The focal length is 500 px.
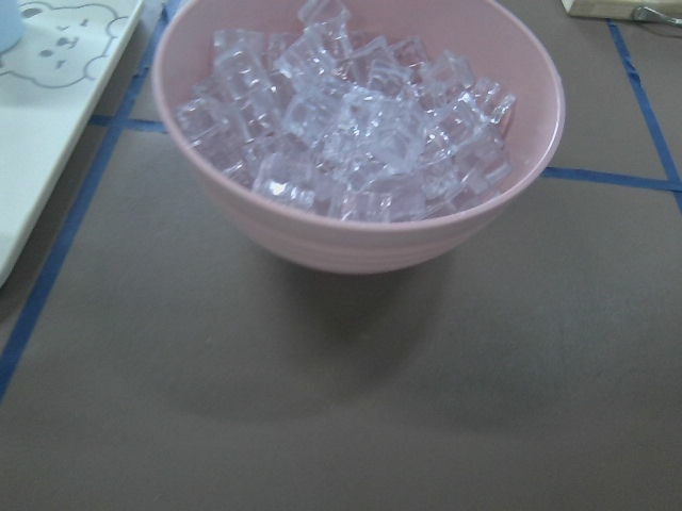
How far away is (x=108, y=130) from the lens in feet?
1.05

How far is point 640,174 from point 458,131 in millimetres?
167

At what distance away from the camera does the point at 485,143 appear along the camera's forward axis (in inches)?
9.90

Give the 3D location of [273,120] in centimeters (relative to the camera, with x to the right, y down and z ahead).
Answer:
(-3.5, -7.1, 25.5)

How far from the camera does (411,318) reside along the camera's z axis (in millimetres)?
264

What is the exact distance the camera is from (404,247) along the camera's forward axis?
0.19 meters

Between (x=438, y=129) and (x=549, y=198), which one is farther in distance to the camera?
(x=549, y=198)

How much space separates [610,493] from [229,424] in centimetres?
17.6

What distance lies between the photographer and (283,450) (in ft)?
0.73

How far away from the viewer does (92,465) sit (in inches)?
8.40

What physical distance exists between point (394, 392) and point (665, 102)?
1.069ft

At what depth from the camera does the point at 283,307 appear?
0.859 ft

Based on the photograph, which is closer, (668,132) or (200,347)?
(200,347)

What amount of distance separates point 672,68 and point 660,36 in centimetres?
4.6

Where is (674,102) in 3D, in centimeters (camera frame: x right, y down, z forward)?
(25.9, -12.2, 38.5)

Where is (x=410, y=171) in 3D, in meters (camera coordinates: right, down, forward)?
(0.034, -0.043, 0.246)

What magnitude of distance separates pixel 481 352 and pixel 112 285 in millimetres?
196

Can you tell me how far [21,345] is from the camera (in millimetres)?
239

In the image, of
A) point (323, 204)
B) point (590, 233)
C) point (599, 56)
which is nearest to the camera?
point (323, 204)

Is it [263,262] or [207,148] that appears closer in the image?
[207,148]

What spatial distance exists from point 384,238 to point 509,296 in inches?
5.11

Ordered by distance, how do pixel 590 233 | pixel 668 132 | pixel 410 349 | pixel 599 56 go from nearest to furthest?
1. pixel 410 349
2. pixel 590 233
3. pixel 668 132
4. pixel 599 56

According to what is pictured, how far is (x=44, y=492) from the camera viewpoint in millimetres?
206
